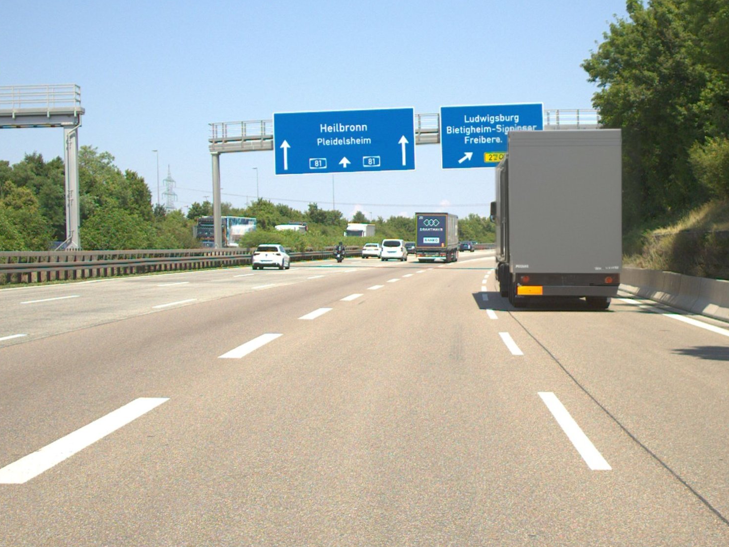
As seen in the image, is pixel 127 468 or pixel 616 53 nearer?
pixel 127 468

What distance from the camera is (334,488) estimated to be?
35.6ft

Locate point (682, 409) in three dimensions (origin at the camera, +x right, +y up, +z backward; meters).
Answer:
(3.00, -1.27, -15.88)

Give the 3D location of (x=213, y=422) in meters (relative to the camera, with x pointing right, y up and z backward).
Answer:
(-1.30, -1.28, -14.64)

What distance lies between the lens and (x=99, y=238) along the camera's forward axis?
80.2 metres

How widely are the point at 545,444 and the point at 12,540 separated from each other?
557 cm

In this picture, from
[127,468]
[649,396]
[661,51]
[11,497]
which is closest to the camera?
[11,497]

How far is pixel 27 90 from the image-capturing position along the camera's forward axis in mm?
72333

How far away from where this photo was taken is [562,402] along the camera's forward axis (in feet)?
54.9

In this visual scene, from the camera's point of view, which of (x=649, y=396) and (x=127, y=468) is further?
(x=649, y=396)

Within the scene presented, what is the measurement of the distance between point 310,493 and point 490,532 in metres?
1.70

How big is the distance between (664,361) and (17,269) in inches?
1425

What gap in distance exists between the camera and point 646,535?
29.9 feet

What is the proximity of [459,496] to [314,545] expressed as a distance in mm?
1988

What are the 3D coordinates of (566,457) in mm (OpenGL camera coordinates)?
(1482, -1343, -12410)

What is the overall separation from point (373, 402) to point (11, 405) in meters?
3.48

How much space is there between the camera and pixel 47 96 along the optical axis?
7340 cm

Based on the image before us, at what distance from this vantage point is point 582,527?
368 inches

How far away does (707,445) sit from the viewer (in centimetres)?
1324

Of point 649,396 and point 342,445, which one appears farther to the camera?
point 649,396

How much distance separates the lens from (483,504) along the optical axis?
10253 mm

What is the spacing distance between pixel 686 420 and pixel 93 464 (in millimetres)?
5782

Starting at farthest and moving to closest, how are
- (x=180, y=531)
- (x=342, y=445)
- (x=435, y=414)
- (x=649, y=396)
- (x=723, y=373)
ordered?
1. (x=723, y=373)
2. (x=649, y=396)
3. (x=435, y=414)
4. (x=342, y=445)
5. (x=180, y=531)
